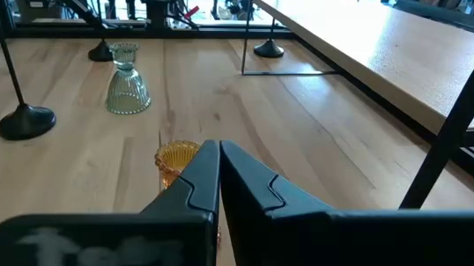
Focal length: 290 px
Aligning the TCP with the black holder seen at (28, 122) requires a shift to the left.
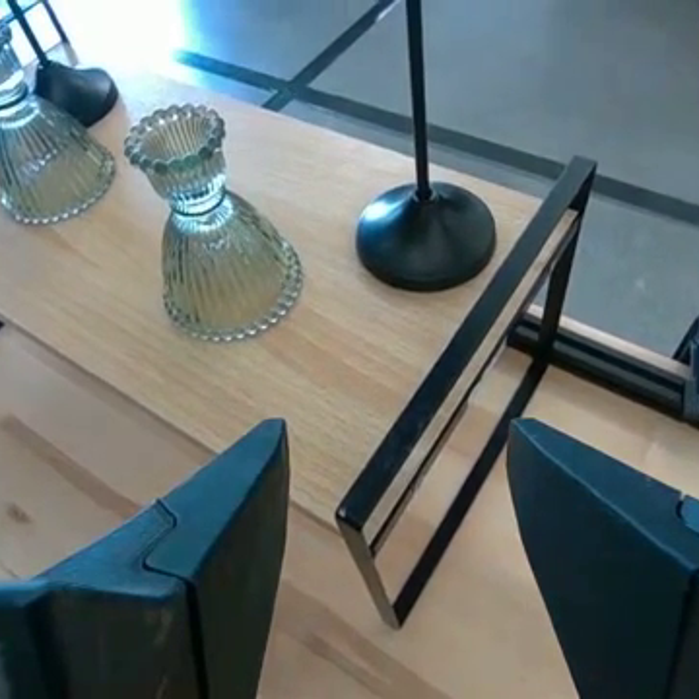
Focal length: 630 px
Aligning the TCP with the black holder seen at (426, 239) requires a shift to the right.
